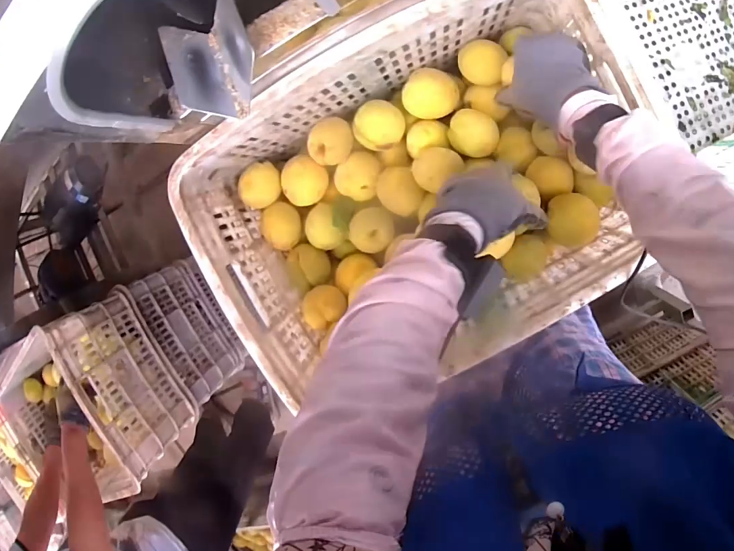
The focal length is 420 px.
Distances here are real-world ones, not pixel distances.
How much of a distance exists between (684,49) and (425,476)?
0.785 meters

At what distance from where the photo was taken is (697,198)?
0.749 ft

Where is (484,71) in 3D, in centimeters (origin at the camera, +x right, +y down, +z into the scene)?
(14.3, -27.0, 48.3)

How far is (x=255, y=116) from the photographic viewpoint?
42.4 centimetres

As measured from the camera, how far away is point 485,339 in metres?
0.441

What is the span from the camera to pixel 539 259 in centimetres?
50.0

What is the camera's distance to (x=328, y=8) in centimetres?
29.8

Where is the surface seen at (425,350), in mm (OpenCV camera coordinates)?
(45, 60, 327)

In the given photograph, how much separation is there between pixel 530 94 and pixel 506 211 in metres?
0.134

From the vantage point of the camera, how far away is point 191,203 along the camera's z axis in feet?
1.544

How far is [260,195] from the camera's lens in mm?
561

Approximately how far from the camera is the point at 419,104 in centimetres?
52.7

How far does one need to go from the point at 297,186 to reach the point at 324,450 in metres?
0.410

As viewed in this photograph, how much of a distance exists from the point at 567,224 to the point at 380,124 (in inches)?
11.19

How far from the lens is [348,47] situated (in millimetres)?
380

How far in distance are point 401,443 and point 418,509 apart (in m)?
0.049

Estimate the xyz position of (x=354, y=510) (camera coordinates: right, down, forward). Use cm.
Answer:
(-1.6, 13.6, 21.6)
